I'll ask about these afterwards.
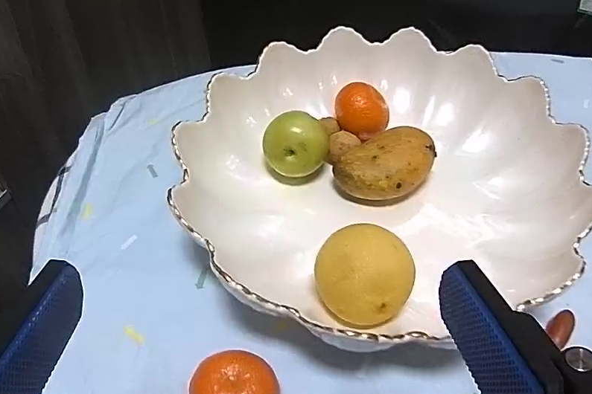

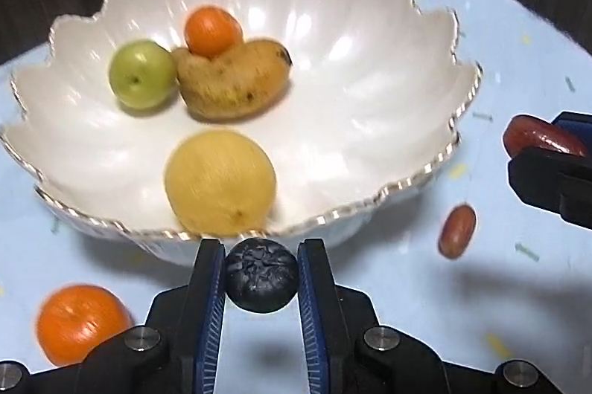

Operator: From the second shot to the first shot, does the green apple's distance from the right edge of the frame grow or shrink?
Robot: shrink
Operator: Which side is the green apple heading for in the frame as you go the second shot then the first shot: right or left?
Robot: right
